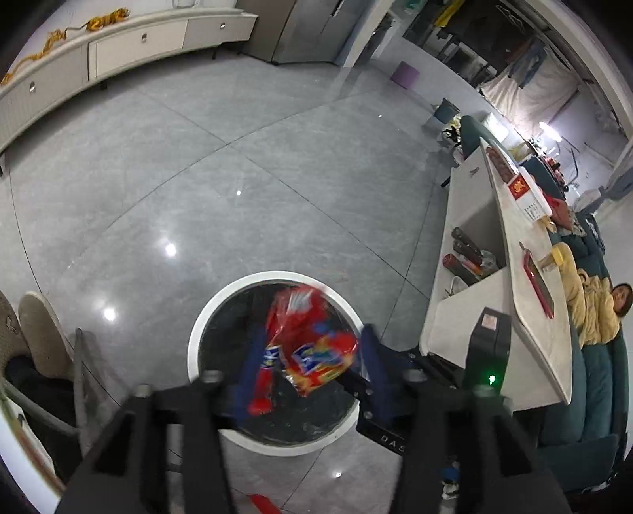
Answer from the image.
Judging from the image, how far is the white counter seen at (514, 277) from the round bin seen at (195, 348)? No need to be exact. Don't use digits.
Fifty-two centimetres
Judging from the image, how far is the surface at (398, 299) from the surface at (438, 390)? No need to be exact. Don't use digits.
Seventy centimetres
Judging from the image, how far is the surface at (459, 421) from the surface at (366, 82)? No need to be exact. Don't use digits.
Two hundred sixty-three centimetres
Judging from the image, how far is the surface at (377, 316) from the surface at (420, 149)? No need to be exact. Don't use digits.
One hundred thirty-five centimetres
